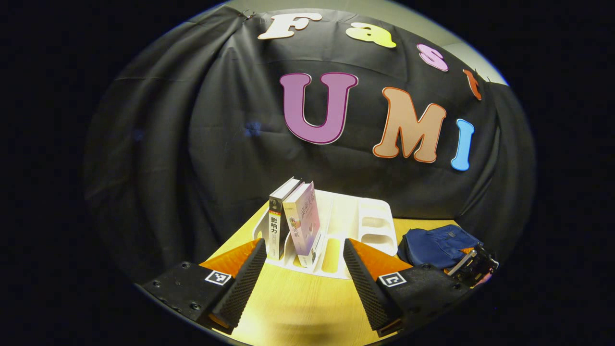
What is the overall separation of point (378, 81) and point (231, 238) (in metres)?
0.81

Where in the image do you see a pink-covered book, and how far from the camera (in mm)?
(304, 224), 331 mm

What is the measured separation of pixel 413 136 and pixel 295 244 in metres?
0.59

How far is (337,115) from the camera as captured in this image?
1.672 feet

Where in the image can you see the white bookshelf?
(358,226)

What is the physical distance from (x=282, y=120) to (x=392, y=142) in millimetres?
437

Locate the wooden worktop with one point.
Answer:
[298,307]

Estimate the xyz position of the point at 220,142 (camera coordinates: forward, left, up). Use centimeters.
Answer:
(53.0, 35.0, 15.4)

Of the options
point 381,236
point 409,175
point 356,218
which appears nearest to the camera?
point 381,236

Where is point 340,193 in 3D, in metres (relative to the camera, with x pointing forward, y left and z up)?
(0.675, -0.144, -0.089)

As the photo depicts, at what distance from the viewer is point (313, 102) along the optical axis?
513 mm

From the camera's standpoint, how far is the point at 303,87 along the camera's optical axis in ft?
1.61

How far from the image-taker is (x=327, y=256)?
411 mm

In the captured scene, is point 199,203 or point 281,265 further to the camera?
point 199,203

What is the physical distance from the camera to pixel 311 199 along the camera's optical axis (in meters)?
0.41

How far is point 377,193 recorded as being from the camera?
2.088 ft

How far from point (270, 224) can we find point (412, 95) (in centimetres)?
70.4

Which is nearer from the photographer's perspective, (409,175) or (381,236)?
(381,236)

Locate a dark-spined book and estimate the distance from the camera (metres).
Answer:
(277, 226), 0.321 metres

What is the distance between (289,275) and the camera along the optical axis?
32.1cm

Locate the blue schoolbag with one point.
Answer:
(437, 245)

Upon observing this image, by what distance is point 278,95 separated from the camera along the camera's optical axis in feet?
1.70
